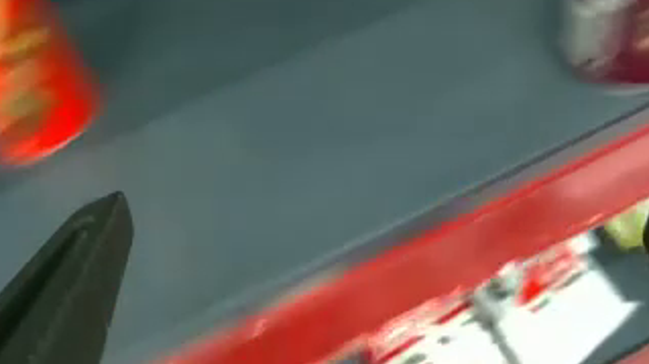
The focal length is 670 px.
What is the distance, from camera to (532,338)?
2.226 ft

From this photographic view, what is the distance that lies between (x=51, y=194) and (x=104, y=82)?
87mm

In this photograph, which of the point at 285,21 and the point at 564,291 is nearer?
the point at 285,21

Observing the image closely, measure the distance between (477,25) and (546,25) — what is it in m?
0.039

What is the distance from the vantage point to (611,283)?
0.722m

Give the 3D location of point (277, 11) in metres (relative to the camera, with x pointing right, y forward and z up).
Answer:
(-0.029, 0.445, 0.109)

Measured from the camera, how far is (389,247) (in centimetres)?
31.5

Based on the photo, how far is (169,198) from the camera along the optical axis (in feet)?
1.190

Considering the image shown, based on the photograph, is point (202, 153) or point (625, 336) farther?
point (625, 336)

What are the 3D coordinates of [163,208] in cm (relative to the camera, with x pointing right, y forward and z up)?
(-8.5, 35.8, -1.5)

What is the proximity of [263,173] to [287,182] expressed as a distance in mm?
16

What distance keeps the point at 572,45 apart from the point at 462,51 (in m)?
0.060

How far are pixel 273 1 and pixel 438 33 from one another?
0.383 ft

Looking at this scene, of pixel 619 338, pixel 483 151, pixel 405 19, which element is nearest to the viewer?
pixel 483 151

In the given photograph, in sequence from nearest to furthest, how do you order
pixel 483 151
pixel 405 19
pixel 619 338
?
pixel 483 151
pixel 405 19
pixel 619 338

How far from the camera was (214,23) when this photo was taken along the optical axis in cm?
45.0

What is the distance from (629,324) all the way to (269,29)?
0.508 metres

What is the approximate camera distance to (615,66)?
33.3 centimetres

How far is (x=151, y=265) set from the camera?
337 millimetres

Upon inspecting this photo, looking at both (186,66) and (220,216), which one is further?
(186,66)

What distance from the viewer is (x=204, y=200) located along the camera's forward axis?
35.7cm

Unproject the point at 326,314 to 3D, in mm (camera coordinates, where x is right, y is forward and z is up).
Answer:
(1, 311, -64)

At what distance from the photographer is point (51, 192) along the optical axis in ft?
1.258
